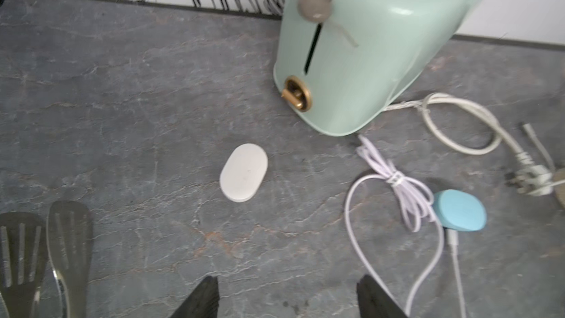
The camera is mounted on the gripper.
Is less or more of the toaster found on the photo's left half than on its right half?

less

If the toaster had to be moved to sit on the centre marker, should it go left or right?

left

